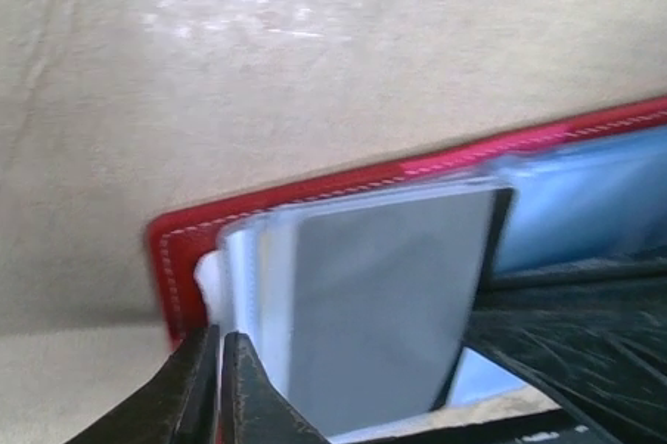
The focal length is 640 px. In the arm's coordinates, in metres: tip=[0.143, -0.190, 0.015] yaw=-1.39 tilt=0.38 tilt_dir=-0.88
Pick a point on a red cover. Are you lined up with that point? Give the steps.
Red cover: pixel (182, 233)
Spot straight below the gripper: (208, 314)
Gap right in the image ≈ -0.006 m
Gap up in the image ≈ 0.029 m
Image right, in the arm's axes = (cos(yaw), sin(yaw)) = (cos(-1.39), sin(-1.39)) = (0.180, -0.984)
Image up, in the arm's axes = (-sin(yaw), cos(yaw)) = (0.984, 0.180)
Move = gap right * image right + gap up * image up = -0.006 * (0.180, -0.984) + 0.029 * (0.984, 0.180) = (0.027, 0.011) m
Target = tip + move = (0.143, -0.190) + (0.027, 0.011) = (0.170, -0.179) m
Length of the move = sqrt(0.027^2 + 0.011^2) = 0.029 m
Lined up (within 0.02 m)? 0.029 >= 0.02, so no
